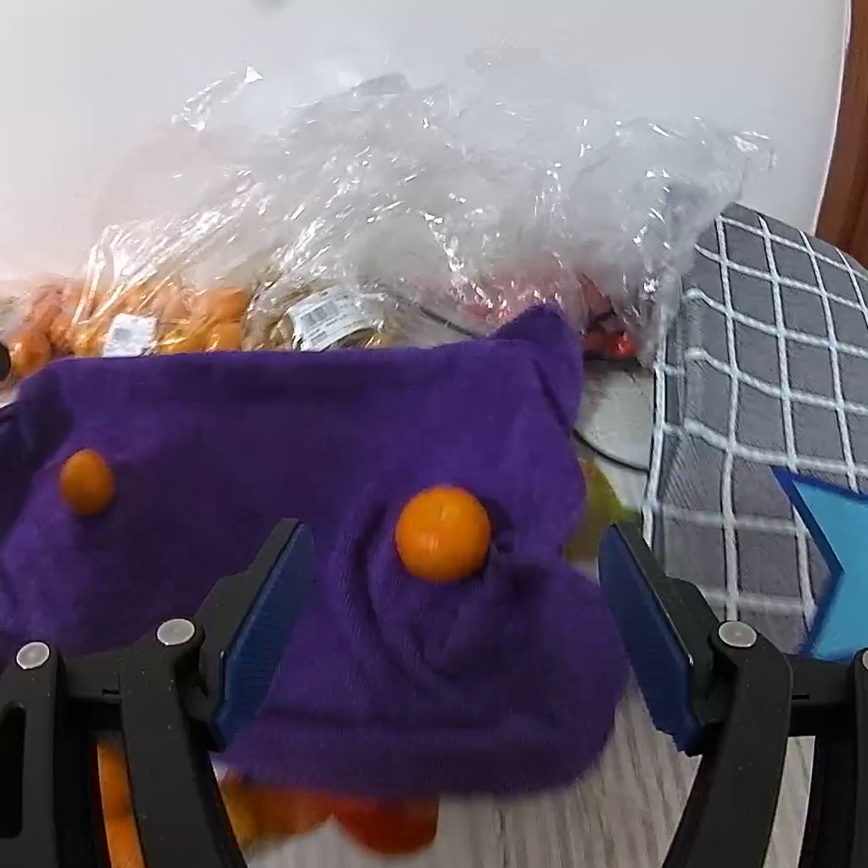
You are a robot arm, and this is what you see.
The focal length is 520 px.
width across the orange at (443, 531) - 4.0 cm.
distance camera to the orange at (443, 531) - 20.6 cm.
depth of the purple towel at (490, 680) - 17.5 cm.
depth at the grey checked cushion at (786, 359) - 26.5 cm.
